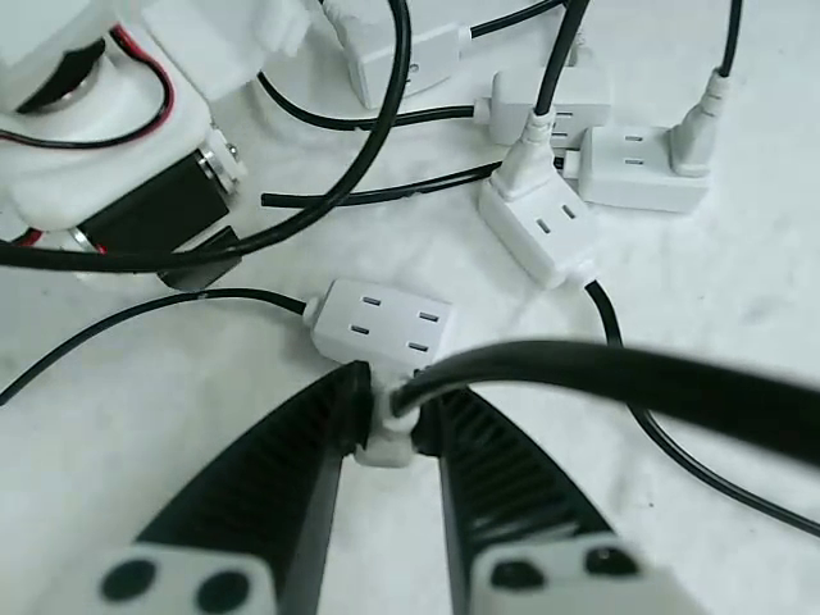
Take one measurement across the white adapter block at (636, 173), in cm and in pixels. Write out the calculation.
Real size ≈ 3.2 cm
Edge pixels: (634, 208), (641, 126)
Size in pixels = √((641 - 634)² + (208 - 126)²) = 82 px
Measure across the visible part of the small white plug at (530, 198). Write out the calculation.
Real size ≈ 5.3 cm
Edge pixels: (511, 147), (561, 282)
Size in pixels = √((561 - 511)² + (282 - 147)²) = 144 px
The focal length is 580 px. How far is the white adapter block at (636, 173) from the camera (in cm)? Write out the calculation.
Depth = focal length · real size / size in pixels = 580 · 3.2 / 82 = 22.6 cm
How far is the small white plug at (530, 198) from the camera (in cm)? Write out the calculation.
Depth = focal length · real size / size in pixels = 580 · 5.3 / 144 = 21.3 cm
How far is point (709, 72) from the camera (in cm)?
27.0
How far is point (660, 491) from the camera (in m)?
0.195
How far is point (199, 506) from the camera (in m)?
0.087
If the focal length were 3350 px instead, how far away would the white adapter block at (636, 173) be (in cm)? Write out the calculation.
Depth = focal length · real size / size in pixels = 3350 · 3.2 / 82 = 130.7 cm
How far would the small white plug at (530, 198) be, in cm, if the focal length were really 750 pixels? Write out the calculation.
Depth = focal length · real size / size in pixels = 750 · 5.3 / 144 = 27.6 cm
